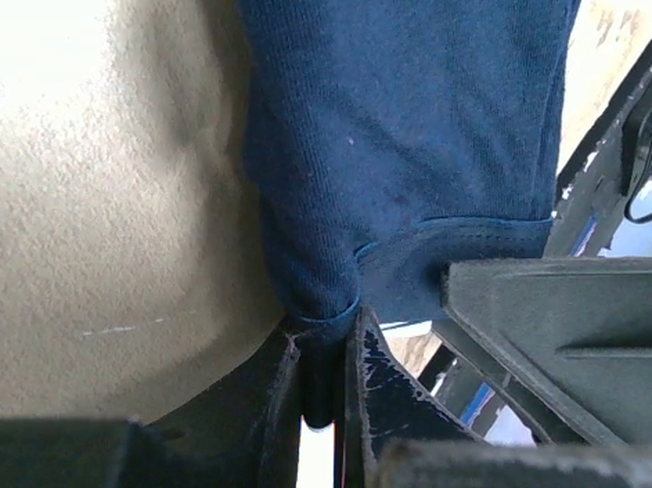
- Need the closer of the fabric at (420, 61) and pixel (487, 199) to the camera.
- the fabric at (420, 61)
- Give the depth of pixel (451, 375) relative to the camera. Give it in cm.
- 26.6 centimetres
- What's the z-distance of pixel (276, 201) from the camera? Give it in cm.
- 11.4 centimetres
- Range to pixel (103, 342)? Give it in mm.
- 108 millimetres
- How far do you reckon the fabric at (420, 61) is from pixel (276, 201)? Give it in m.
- 0.045 metres
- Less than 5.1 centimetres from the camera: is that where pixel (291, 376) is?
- no
